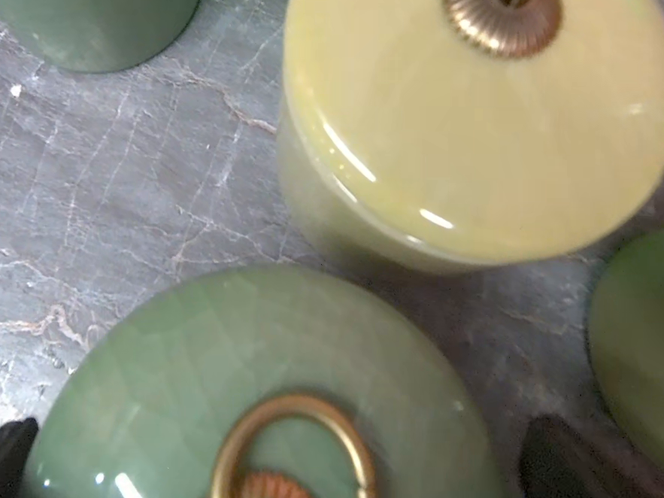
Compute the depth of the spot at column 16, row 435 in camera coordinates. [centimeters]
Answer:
9 cm.
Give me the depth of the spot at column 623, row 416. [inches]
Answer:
7 in.
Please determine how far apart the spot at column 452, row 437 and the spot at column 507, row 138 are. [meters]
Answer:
0.05 m.
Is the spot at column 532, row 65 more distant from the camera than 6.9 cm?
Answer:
Yep.
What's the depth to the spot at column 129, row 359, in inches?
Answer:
3 in.
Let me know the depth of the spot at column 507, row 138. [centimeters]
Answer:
9 cm.
